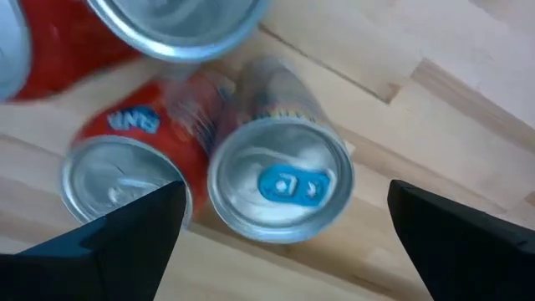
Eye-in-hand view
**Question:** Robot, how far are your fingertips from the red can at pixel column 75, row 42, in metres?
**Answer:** The Euclidean distance from the gripper fingertips to the red can at pixel column 75, row 42 is 0.101 m.

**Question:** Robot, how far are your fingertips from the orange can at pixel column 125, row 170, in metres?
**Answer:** The Euclidean distance from the gripper fingertips to the orange can at pixel column 125, row 170 is 0.065 m.

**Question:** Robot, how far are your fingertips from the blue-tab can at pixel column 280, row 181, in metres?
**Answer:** The Euclidean distance from the gripper fingertips to the blue-tab can at pixel column 280, row 181 is 0.016 m.

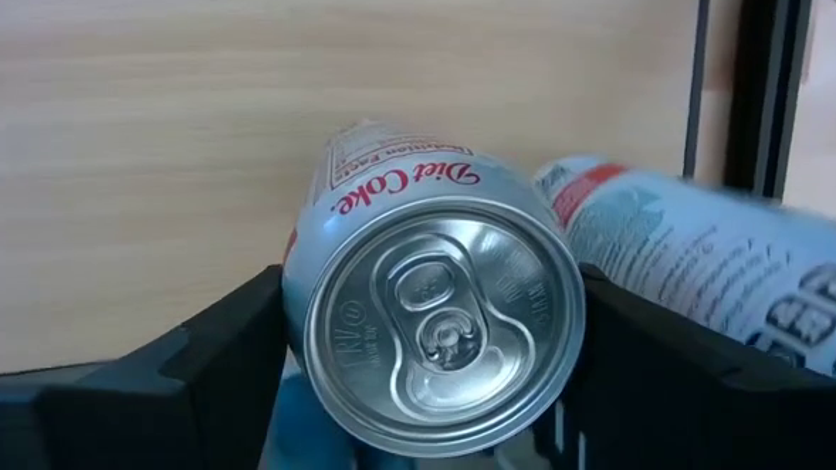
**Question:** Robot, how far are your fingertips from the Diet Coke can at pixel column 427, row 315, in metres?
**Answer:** The Euclidean distance from the gripper fingertips to the Diet Coke can at pixel column 427, row 315 is 0.026 m.

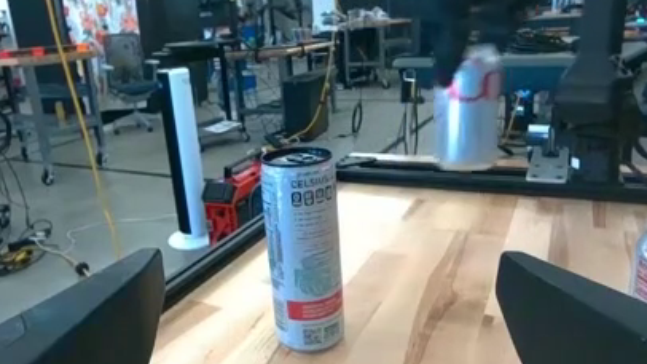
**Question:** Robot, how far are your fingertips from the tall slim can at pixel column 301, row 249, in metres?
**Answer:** The Euclidean distance from the gripper fingertips to the tall slim can at pixel column 301, row 249 is 0.281 m.

